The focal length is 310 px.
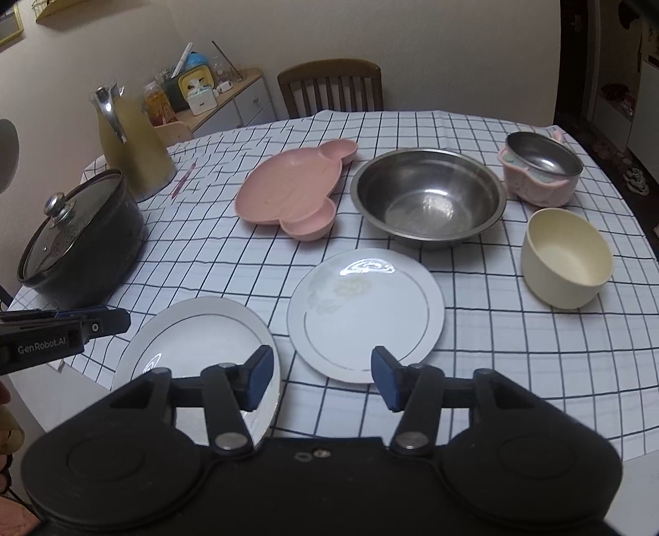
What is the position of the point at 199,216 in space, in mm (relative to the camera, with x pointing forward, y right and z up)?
(480, -208, 109)

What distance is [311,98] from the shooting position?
1.145 metres

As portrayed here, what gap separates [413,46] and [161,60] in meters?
1.010

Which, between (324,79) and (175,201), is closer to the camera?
(175,201)

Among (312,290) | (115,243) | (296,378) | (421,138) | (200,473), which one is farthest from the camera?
(421,138)

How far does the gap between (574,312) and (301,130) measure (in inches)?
23.54

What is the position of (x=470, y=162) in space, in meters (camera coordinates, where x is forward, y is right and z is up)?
(0.350, 0.195, 0.156)

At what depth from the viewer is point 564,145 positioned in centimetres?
31.8

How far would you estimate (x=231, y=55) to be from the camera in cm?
102.3

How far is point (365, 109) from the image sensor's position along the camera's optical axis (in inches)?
42.33

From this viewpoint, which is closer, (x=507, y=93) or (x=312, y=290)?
(x=312, y=290)

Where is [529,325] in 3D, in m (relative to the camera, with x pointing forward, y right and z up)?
(0.253, 0.206, -0.044)

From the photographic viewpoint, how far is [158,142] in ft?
1.823

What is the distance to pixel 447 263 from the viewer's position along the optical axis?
0.323m

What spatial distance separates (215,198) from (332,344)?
1.184 ft

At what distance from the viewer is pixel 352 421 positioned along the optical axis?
24.1 centimetres

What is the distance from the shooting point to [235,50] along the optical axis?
997 millimetres

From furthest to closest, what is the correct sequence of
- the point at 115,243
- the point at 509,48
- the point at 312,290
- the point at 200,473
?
the point at 509,48 > the point at 115,243 > the point at 312,290 > the point at 200,473

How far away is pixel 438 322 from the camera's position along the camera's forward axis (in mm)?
273

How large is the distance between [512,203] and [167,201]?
2.007 feet

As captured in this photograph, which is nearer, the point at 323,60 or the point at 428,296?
the point at 428,296

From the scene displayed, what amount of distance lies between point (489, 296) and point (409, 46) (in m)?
1.103

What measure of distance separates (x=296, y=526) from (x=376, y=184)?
39.3 centimetres
